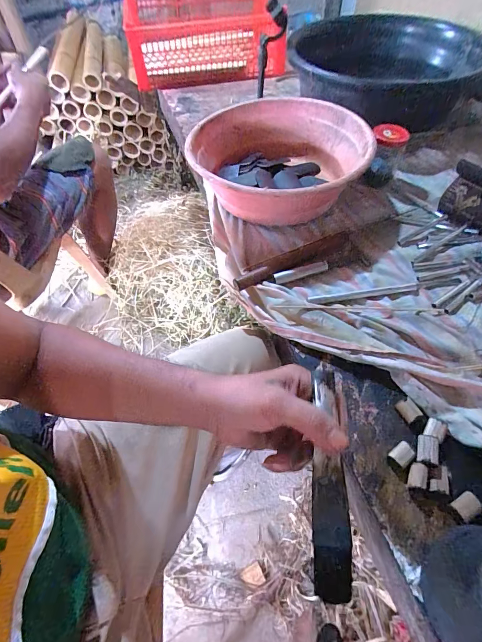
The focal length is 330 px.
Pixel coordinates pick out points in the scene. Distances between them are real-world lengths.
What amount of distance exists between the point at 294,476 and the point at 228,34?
1.20 metres

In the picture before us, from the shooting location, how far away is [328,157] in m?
0.66

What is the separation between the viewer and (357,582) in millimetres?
704

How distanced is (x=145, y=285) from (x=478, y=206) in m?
0.86

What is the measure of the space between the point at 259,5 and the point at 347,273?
2.659 feet

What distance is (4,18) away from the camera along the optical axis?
1.25 metres

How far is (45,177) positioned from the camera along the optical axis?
2.485 ft

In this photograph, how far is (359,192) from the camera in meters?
0.62

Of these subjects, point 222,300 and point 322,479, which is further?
point 222,300

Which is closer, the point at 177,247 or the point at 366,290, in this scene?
the point at 366,290

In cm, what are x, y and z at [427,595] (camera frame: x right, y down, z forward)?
(16.9, 24.8, 29.9)

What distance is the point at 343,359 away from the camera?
0.44 m

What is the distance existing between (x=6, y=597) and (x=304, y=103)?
78.5cm

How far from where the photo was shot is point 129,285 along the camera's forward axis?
3.515 ft

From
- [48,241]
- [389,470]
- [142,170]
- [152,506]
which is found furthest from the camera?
[142,170]

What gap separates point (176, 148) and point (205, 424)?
1294mm

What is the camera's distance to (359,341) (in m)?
0.45

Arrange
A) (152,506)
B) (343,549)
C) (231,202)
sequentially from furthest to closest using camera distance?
(231,202) > (152,506) > (343,549)

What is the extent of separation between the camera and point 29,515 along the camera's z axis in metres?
0.26

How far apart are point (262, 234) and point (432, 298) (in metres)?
0.29

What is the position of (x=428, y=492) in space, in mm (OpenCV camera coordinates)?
(200, 184, 354)

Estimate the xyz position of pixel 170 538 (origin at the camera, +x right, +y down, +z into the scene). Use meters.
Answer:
(-0.090, 0.279, 0.424)

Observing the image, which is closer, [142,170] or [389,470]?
[389,470]
